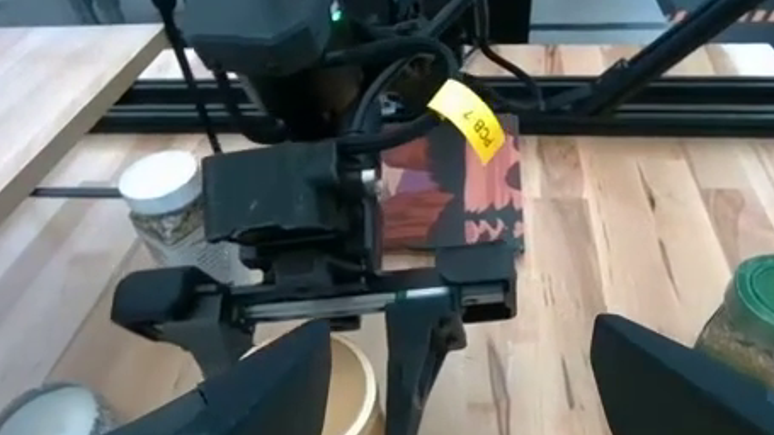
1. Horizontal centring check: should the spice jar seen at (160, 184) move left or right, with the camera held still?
right
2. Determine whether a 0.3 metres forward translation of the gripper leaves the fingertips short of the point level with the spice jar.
no
